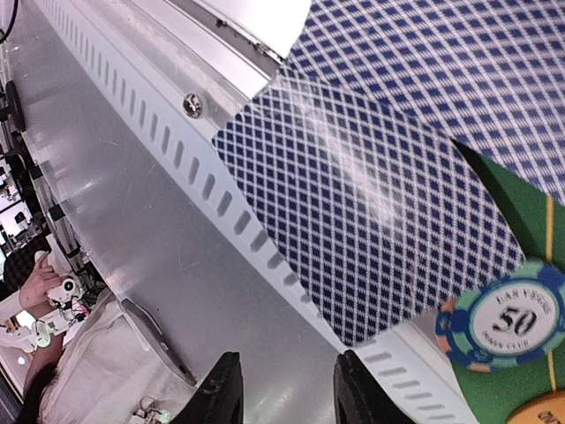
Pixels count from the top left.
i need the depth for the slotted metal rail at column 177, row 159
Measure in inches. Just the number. 5.4
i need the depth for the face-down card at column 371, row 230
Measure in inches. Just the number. 3.2
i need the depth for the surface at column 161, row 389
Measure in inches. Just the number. 23.6
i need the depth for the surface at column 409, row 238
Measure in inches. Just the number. 3.0
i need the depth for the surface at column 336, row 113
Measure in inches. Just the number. 3.0
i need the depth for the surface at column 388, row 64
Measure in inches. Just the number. 2.5
